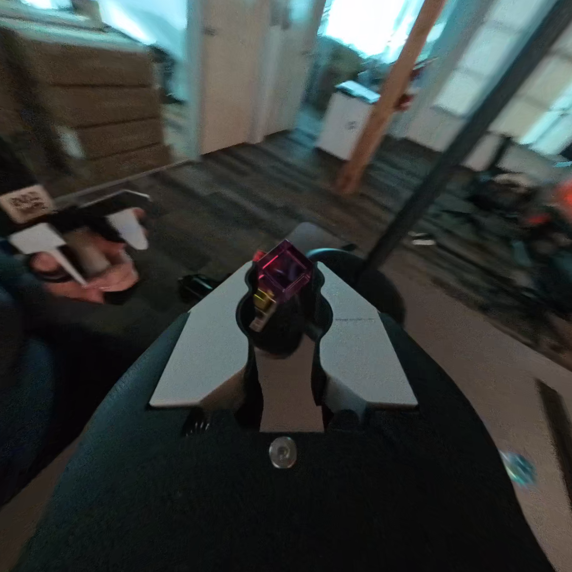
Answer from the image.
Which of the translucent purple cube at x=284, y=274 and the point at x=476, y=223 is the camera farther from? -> The point at x=476, y=223
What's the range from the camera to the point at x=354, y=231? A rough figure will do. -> 2.3 meters
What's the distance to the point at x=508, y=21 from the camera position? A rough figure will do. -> 4.4 meters
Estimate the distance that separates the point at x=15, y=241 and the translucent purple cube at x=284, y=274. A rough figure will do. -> 0.2 meters
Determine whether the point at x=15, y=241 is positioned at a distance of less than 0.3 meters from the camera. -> Yes
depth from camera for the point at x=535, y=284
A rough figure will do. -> 1.9 meters
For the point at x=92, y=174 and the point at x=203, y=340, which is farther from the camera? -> The point at x=92, y=174
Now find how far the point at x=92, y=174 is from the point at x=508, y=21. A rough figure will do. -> 7.3 meters
